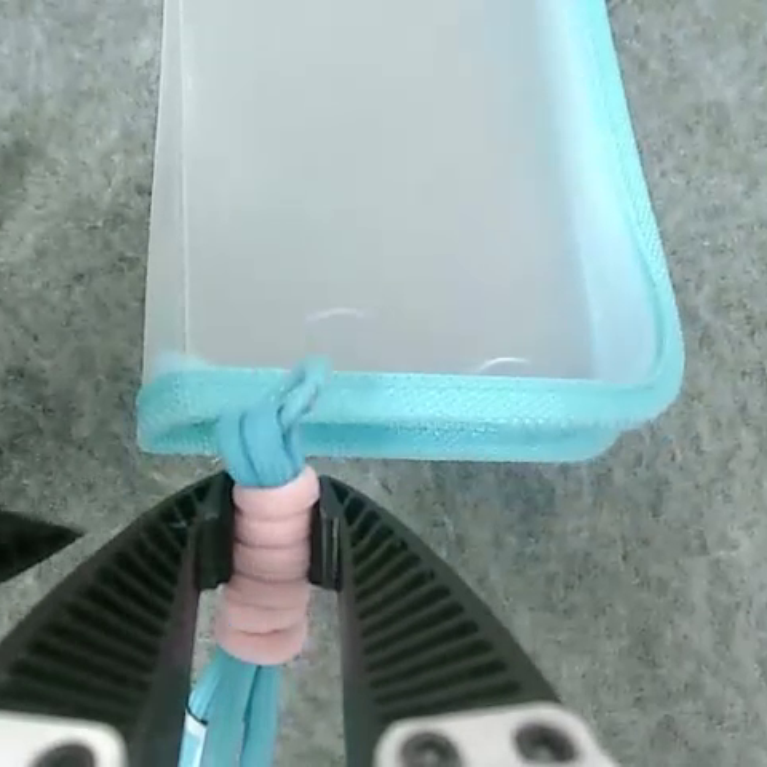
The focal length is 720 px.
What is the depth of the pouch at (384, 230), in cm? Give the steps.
Actual size ≈ 15.8 cm
Edges: (151, 230), (657, 230)
Size in pixels = 657 - 151 = 506 px
Distance = focal length * actual size / size in pixels = 720 * 15.8 / 506 = 22.5 cm
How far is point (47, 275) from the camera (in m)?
0.22
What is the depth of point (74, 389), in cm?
22.2
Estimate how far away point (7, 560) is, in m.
0.12
